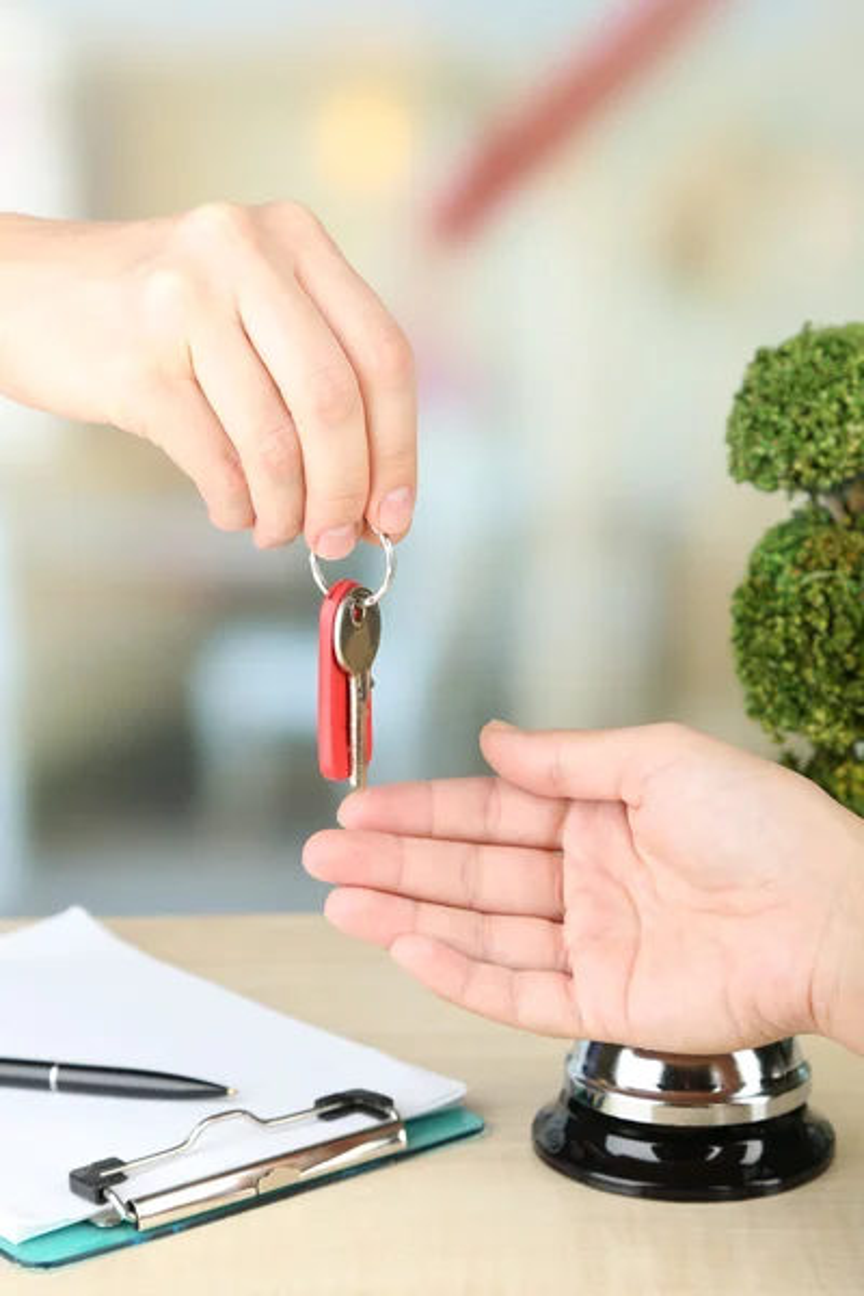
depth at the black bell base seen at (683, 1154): 811 mm
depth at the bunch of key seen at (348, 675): 850 mm
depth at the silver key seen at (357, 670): 851 mm
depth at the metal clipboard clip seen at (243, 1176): 793 mm
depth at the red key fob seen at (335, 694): 851 mm
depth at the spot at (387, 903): 853 mm
